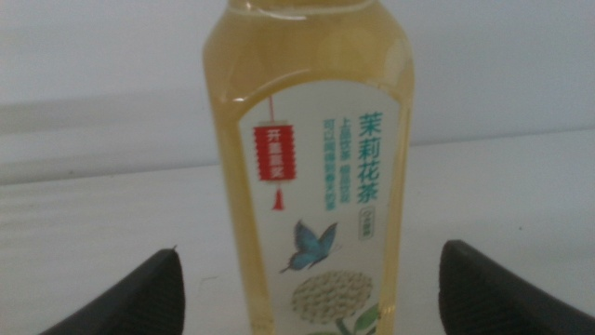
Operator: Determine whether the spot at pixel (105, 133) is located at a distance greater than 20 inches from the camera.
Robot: Nope.
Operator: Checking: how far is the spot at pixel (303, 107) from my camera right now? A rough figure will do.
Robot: 4 inches.
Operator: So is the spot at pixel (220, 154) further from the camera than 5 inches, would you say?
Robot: Yep.
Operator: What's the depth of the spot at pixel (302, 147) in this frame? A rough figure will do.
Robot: 4 inches.
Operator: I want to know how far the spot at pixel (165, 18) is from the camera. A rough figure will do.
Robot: 10 inches.
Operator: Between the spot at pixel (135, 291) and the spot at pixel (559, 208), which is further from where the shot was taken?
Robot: The spot at pixel (559, 208).
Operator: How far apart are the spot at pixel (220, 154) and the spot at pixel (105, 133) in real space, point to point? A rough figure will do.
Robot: 3 inches.
